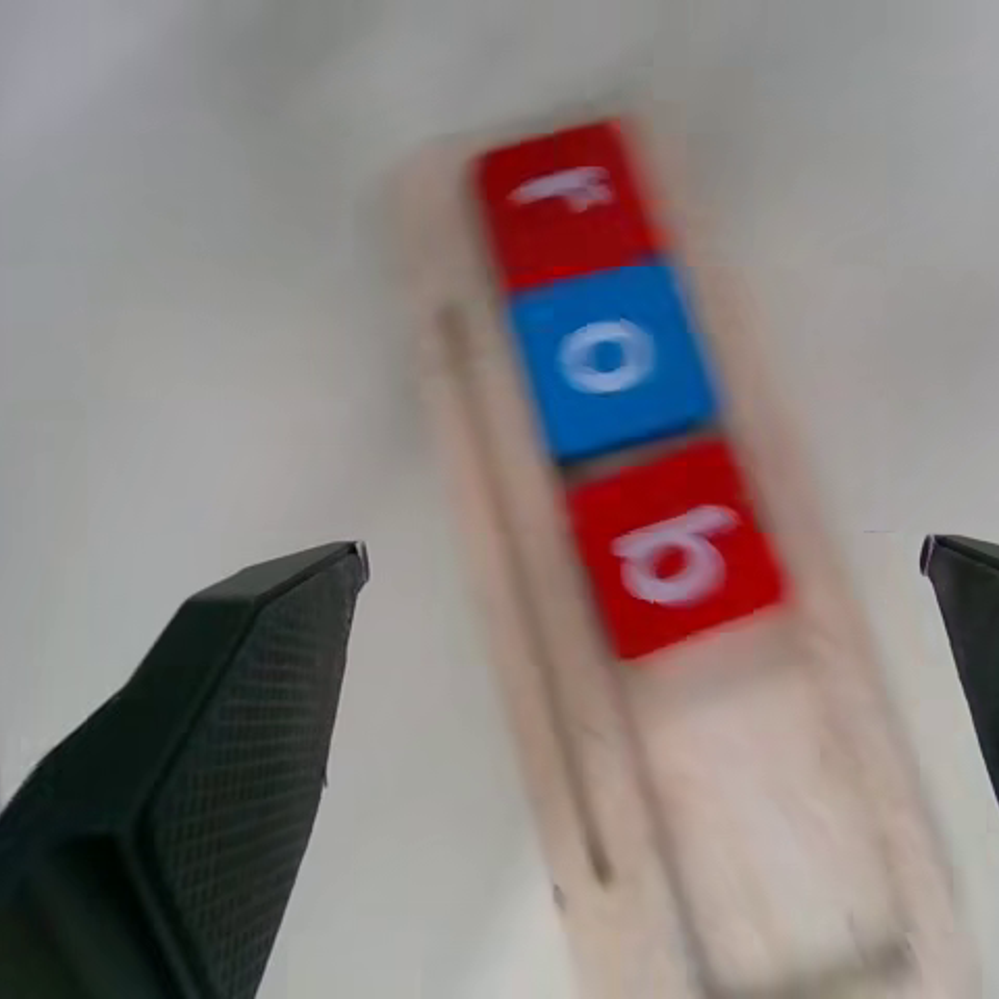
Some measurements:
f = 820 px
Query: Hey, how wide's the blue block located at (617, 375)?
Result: 3cm.
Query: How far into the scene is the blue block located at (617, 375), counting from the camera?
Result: 15cm.
